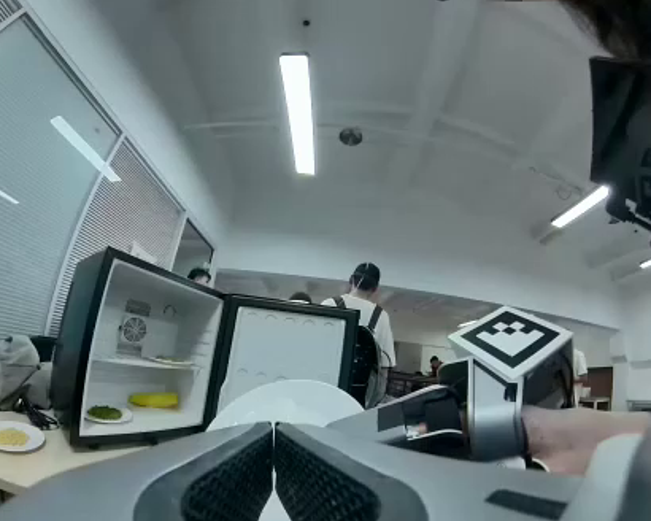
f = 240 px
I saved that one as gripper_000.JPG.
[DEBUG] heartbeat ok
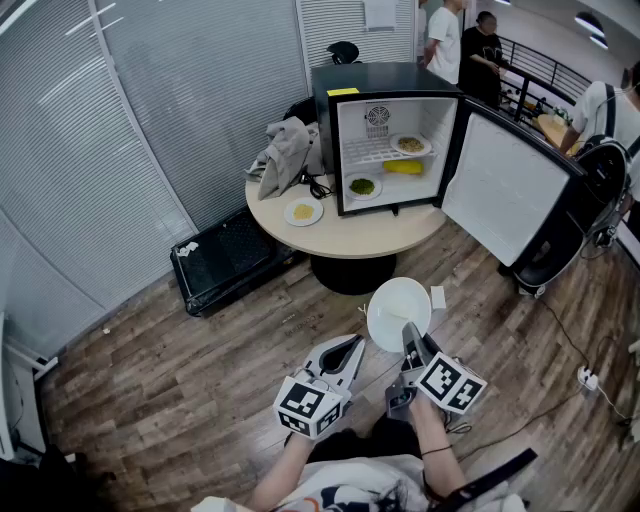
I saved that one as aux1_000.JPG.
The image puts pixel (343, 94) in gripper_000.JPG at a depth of 2.5 m.
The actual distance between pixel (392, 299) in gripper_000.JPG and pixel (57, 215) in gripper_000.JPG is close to 4.2 m.
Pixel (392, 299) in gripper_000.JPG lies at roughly 4.0 m from the camera.
